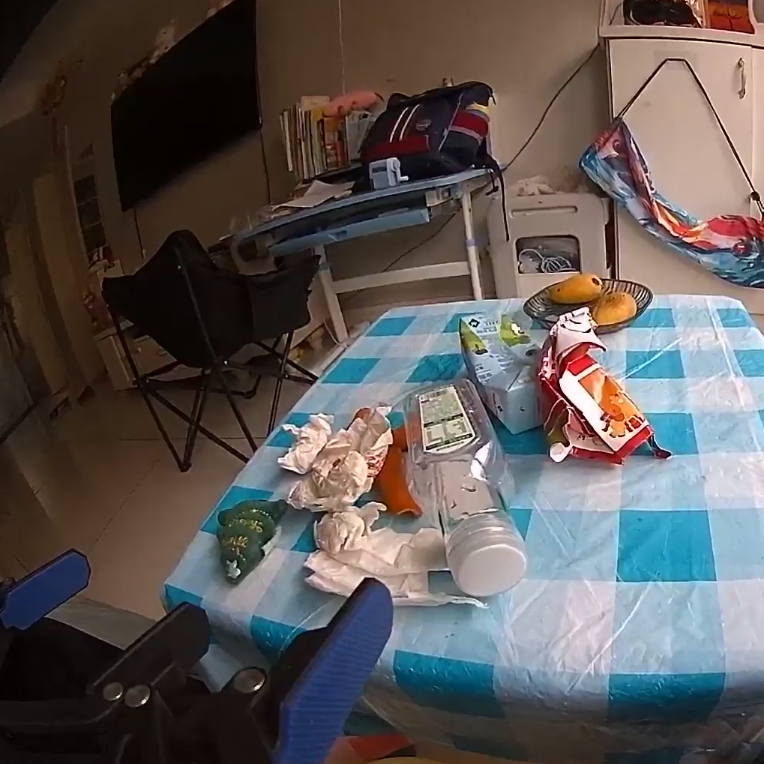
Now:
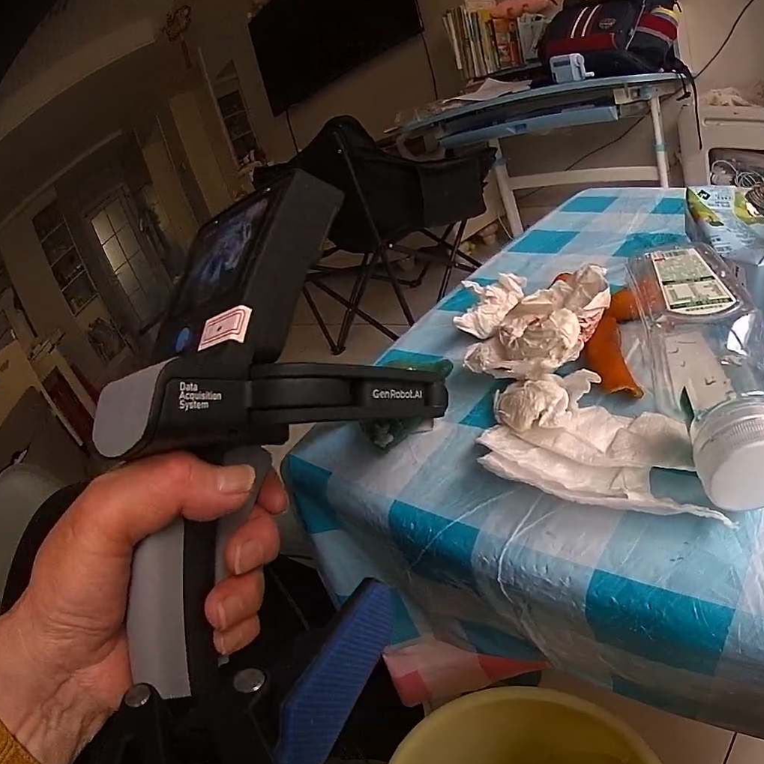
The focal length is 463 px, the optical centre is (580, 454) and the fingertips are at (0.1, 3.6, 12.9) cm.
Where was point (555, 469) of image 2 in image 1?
[359, 581]
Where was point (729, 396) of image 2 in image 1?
[464, 516]
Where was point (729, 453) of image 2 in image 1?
[464, 558]
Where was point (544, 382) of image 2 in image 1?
[346, 514]
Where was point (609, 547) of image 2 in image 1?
[403, 633]
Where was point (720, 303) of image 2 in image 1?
[462, 439]
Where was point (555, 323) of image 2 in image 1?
[348, 467]
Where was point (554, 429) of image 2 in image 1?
[356, 550]
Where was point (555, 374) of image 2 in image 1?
[354, 506]
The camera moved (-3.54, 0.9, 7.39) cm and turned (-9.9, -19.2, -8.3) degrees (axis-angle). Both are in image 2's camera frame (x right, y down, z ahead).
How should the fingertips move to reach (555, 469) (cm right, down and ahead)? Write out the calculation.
In image 1: (359, 581)
Lens distortion: too large to triangulate
Depth ≈ 20.3 cm
Right of the camera = (x - centre x) * depth / focal length = (555 - 580) * 20.3 / 463 = -1.1 cm
Down from the camera = (y - centre y) * depth / focal length = (469 - 454) * 20.3 / 463 = 0.7 cm
Offset = (right, down, depth) - fingertips = (-1.1, 0.7, 20.3) - (0.1, 3.6, 12.9) = (-1.2, -2.9, 7.4) cm
Would the fingertips close on that exact spot? no
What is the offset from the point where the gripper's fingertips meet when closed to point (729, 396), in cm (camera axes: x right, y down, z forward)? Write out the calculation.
In image 1: (464, 516)
Lens distortion: too large to triangulate
Depth ≈ 16.3 cm
Right of the camera ≈ 5.5 cm
Down from the camera ≈ -2.1 cm
Offset = (right, down, depth) - fingertips = (5.5, -2.1, 16.3) - (0.1, 3.6, 12.9) = (5.4, -5.7, 3.4) cm
Would the fingertips close on that exact spot? no
